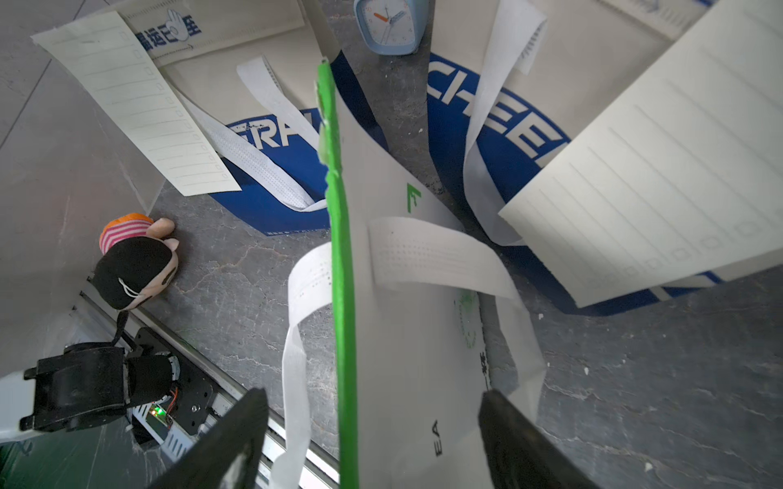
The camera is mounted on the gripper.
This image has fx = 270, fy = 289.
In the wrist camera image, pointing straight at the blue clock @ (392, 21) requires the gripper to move up.
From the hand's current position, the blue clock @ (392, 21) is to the right.
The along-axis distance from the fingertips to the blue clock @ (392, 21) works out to forty centimetres.
